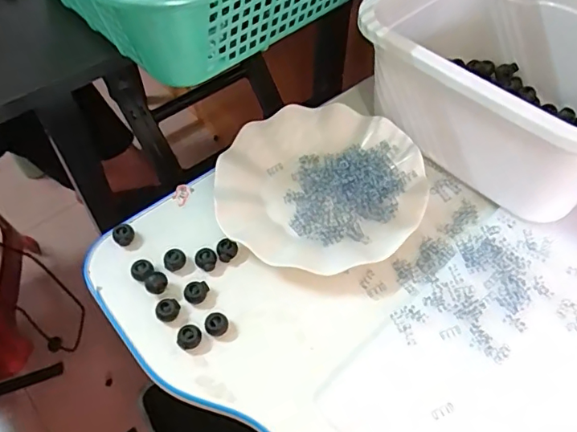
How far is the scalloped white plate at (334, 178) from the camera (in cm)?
45.9
